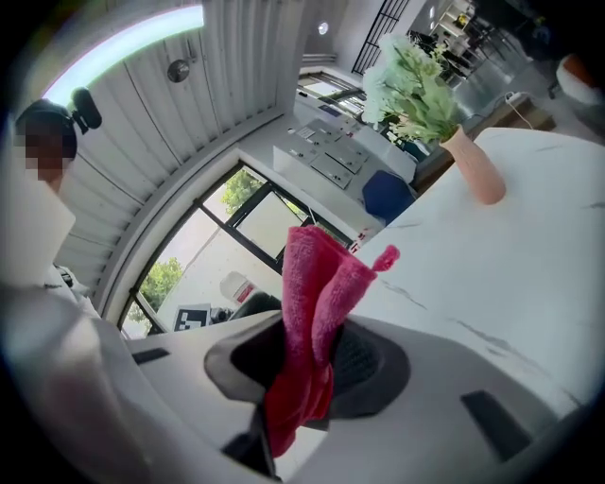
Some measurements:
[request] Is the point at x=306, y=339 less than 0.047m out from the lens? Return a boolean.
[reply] false
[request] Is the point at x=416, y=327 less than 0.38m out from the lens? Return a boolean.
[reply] true
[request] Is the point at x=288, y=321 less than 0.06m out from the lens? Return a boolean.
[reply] false
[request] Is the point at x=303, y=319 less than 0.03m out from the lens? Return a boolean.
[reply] false
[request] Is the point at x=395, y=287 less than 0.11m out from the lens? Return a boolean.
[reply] false
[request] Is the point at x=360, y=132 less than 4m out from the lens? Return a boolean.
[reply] true
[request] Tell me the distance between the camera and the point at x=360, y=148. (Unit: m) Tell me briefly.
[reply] About 1.61m from the camera.
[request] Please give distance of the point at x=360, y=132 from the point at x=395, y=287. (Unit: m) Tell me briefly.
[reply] Just about 2.25m.
